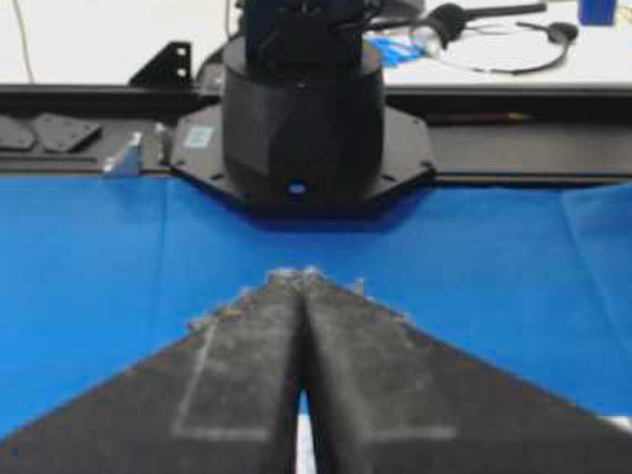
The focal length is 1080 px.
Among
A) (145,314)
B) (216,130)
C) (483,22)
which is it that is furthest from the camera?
(483,22)

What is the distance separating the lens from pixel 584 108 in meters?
0.935

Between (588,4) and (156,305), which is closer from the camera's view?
(156,305)

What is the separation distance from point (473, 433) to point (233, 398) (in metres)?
0.022

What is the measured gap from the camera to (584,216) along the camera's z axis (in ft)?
2.571

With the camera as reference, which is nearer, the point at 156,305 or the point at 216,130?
the point at 156,305

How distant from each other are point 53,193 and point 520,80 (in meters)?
0.475

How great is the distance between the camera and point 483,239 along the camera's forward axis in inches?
29.49

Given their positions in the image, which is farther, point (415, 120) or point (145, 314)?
point (415, 120)

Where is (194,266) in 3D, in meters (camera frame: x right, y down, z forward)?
(-0.079, 0.019, 0.701)

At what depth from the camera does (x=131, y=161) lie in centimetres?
80.9

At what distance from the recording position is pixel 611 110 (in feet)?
3.073

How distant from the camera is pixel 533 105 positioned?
0.932 meters

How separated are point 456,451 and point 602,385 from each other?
21.84 inches

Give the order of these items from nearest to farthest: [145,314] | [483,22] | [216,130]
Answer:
[145,314]
[216,130]
[483,22]

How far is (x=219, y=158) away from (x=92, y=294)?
182 mm

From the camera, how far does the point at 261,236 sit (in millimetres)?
740

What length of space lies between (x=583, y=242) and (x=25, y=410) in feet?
1.294

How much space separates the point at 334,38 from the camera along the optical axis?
729 mm

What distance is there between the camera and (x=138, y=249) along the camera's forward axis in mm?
717

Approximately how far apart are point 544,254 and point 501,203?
75mm

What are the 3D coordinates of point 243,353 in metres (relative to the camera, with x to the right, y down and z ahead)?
(-0.007, 0.012, 0.109)

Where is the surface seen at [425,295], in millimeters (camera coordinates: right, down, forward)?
(69, 37, 682)
